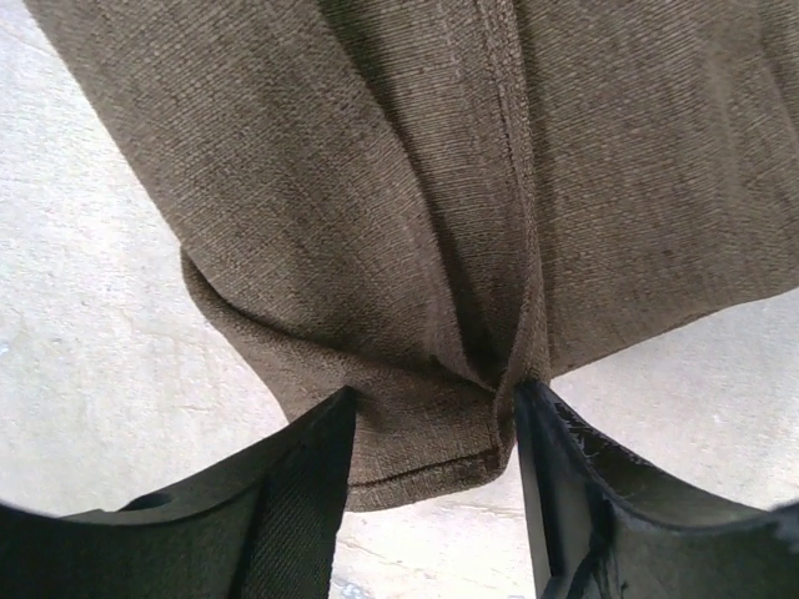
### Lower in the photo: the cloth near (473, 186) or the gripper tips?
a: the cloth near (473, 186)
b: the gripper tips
b

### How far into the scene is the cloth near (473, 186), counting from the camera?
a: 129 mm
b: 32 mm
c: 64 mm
a

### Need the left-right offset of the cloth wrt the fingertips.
Right by 8 mm

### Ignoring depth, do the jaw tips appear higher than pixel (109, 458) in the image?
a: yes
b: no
a

